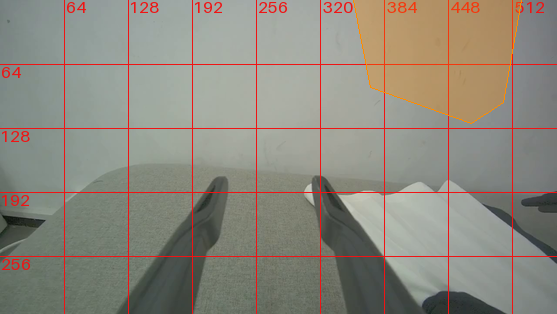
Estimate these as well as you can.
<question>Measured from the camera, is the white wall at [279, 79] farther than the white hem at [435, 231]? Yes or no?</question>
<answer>yes</answer>
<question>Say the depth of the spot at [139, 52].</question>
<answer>around 431 mm</answer>
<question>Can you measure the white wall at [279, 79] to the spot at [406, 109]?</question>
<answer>around 303 mm</answer>
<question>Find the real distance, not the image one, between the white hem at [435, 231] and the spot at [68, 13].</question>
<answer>around 728 mm</answer>
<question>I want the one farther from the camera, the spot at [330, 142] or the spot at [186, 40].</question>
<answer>the spot at [330, 142]</answer>
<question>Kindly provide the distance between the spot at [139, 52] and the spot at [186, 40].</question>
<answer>around 105 mm</answer>
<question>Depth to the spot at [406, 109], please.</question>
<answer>around 489 mm</answer>
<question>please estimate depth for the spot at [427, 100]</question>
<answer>around 481 mm</answer>
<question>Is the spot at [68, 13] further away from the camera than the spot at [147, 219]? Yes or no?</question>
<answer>yes</answer>
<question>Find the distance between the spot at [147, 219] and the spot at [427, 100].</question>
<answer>around 589 mm</answer>
